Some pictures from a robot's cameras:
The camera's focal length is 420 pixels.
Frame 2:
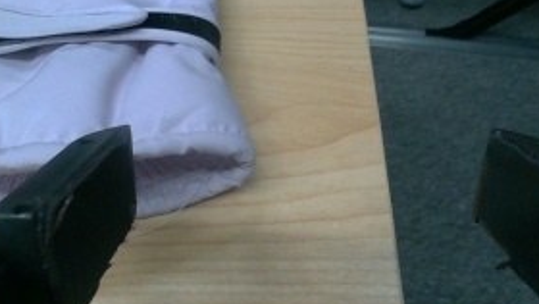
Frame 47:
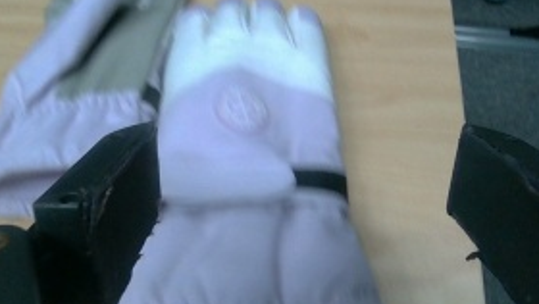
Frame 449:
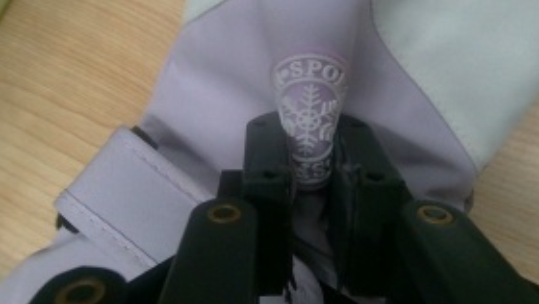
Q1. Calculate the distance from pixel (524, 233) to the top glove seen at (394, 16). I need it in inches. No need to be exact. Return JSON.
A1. {"estimate_in": 4}

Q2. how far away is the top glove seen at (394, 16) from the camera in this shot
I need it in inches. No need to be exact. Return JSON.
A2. {"estimate_in": 3}

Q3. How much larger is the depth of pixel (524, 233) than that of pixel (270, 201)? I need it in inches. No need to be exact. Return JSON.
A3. {"estimate_in": 3}

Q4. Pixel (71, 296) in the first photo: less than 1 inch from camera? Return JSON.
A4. {"estimate": false}

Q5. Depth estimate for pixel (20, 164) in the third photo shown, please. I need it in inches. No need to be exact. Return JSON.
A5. {"estimate_in": 8}

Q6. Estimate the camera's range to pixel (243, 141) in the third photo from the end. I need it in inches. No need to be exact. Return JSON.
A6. {"estimate_in": 5}

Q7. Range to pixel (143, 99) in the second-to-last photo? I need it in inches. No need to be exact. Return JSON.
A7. {"estimate_in": 10}

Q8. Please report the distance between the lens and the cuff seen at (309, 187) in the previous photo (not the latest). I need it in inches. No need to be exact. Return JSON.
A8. {"estimate_in": 8}

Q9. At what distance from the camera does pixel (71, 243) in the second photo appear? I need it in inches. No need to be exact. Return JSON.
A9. {"estimate_in": 3}

